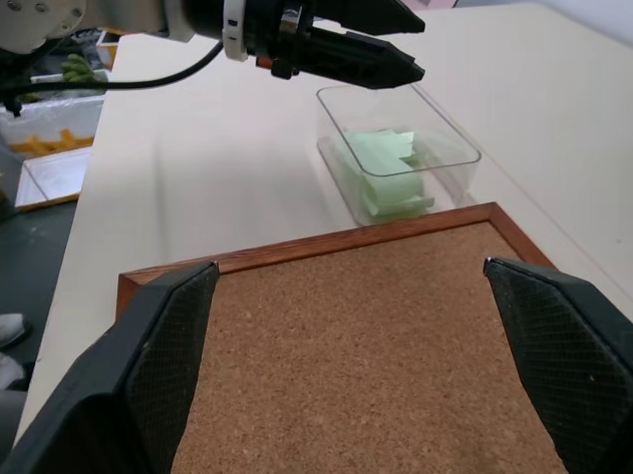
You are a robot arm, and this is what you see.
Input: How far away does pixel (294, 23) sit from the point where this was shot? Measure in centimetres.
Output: 22.3
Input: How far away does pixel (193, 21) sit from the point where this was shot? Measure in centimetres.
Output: 24.0
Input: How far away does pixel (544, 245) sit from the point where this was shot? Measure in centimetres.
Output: 30.2
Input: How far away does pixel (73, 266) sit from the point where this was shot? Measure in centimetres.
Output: 29.0
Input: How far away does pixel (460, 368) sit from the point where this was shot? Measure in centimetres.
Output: 22.1
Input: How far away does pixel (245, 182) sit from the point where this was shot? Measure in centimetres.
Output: 36.1
